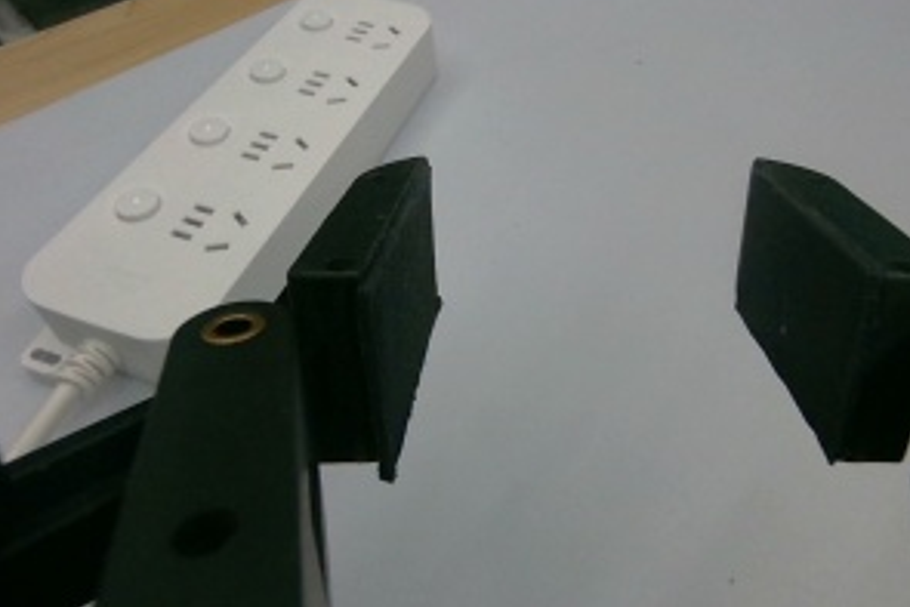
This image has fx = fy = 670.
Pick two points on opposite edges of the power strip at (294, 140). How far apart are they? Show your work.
Actual span: about 20.2 cm
Endpoints: (76, 351), (425, 14)
Span in pixels = sqrt((425 - 76)^2 + (351 - 14)^2) = 485 px
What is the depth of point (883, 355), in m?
0.080
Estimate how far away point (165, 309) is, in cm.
20.8
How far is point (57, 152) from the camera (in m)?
0.293
